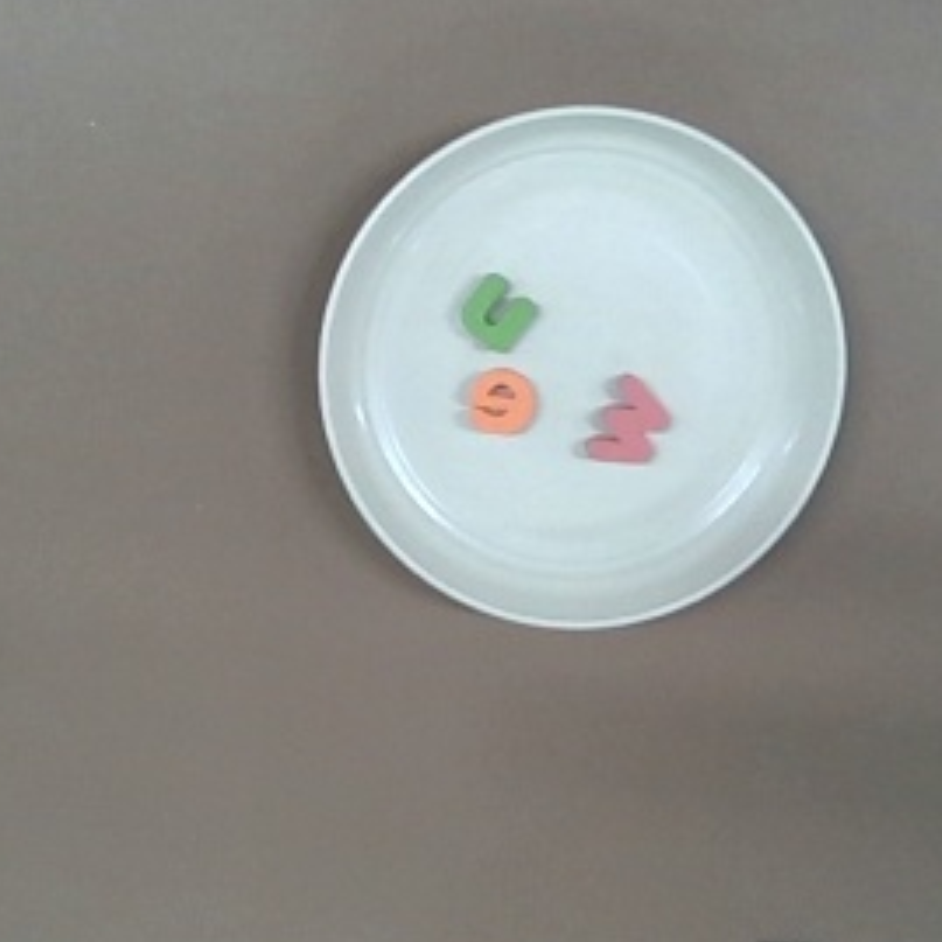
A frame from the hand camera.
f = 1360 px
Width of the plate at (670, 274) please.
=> Width-wise, the plate at (670, 274) comes in at 19.8 cm.
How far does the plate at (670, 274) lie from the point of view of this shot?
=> The estimated depth of the plate at (670, 274) from the camera is 52.0 cm.
